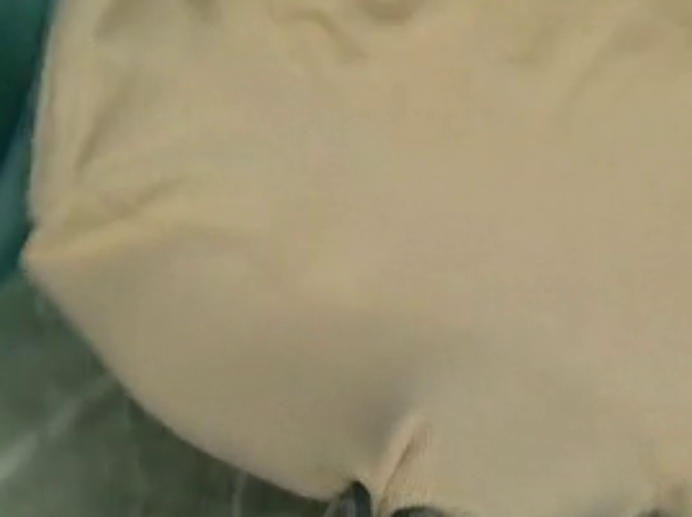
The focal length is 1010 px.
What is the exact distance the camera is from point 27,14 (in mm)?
364

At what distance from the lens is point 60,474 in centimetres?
32.7

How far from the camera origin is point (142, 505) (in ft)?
1.095

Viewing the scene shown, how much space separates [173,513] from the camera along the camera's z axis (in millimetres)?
337

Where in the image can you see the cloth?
(513, 243)
